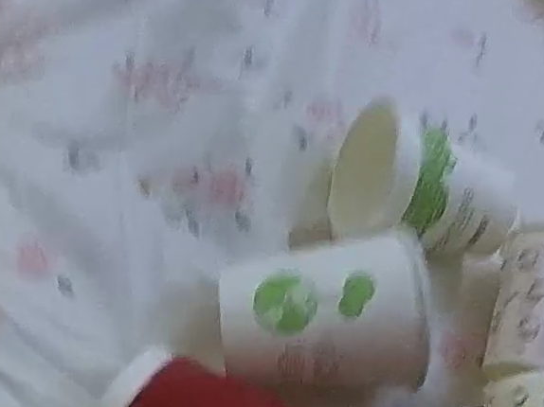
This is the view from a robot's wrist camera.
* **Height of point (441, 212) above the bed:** 0.043 metres
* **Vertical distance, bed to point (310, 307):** 0.049 metres
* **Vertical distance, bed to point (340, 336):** 0.050 metres
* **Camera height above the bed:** 0.250 metres
